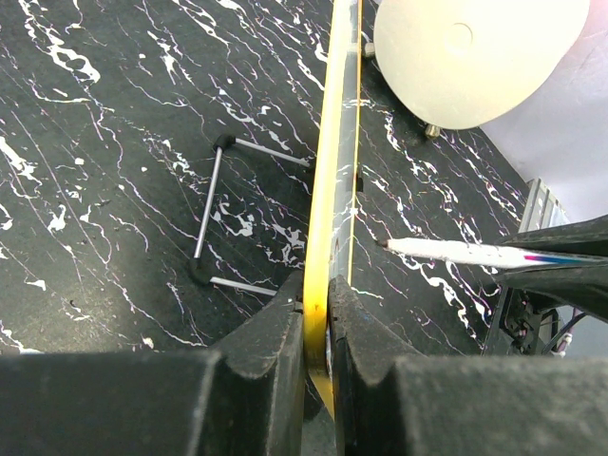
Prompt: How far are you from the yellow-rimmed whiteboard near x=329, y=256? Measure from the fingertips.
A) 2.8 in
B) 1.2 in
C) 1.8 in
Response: B

